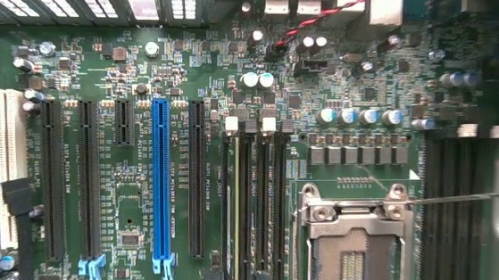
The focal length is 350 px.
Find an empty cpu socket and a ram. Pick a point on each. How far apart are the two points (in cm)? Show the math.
Empty cpu socket: at (354, 258), depth ≈ 21.4 cm
Ram: at (235, 212), depth ≈ 20.7 cm
Gap in the image plane ≈ 7.9 cm
Depth gap = 21.4 - 20.7 = 0.7 cm
Total distance = √(gap in the image plane² + depth gap²) = √(7.9² + 0.7²) = 7.9 cm
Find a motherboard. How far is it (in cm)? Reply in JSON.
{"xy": [134, 79], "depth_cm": 20.1}
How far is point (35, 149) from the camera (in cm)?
20.0
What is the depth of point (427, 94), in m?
0.21
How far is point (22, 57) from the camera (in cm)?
19.6
